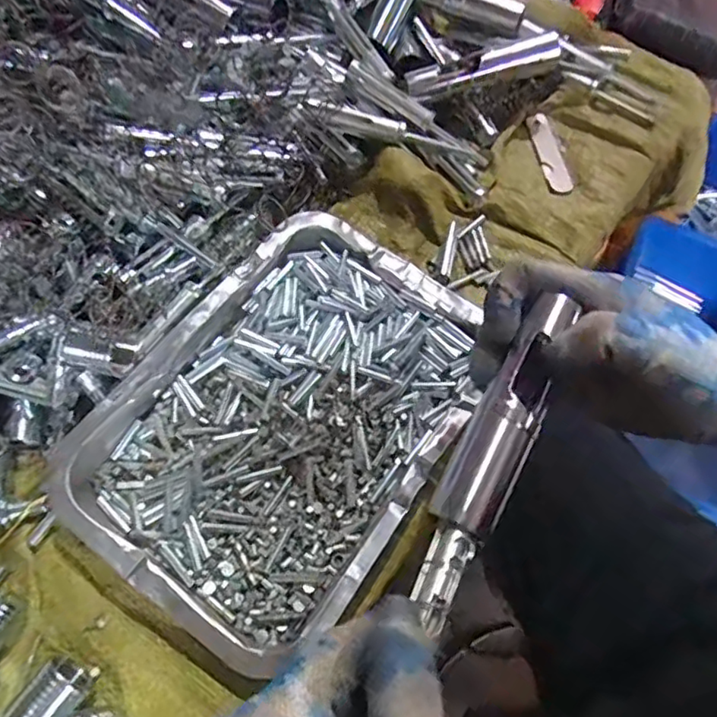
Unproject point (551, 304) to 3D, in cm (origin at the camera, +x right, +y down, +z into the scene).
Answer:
(9.2, -2.6, 27.8)

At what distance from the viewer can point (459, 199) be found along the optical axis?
44.5 centimetres

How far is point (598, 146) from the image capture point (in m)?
0.472

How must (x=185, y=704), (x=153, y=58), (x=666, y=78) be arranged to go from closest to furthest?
1. (x=185, y=704)
2. (x=153, y=58)
3. (x=666, y=78)

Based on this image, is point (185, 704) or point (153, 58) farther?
point (153, 58)

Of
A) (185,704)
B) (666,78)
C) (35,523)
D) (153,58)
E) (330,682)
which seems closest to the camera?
(330,682)

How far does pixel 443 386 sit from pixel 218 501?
6.09 inches

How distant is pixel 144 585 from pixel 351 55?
420 millimetres

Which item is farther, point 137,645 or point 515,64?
point 515,64

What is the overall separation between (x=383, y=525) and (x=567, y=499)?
248mm

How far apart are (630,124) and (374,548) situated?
1.318 feet

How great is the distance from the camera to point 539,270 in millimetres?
284

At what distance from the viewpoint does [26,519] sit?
342mm

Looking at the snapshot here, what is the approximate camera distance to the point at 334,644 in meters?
0.202

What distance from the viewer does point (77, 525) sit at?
31.6cm

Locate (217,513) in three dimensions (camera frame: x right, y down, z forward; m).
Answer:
(-0.082, 0.090, 0.337)

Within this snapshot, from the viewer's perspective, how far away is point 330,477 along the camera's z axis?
1.151ft

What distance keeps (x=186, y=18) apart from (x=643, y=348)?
414mm

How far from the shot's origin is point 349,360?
378 millimetres

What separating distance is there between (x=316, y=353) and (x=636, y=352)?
198mm

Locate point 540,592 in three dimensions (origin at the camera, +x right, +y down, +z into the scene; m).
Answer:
(0.152, 0.196, 0.485)

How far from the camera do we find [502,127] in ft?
1.575

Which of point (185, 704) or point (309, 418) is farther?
point (309, 418)
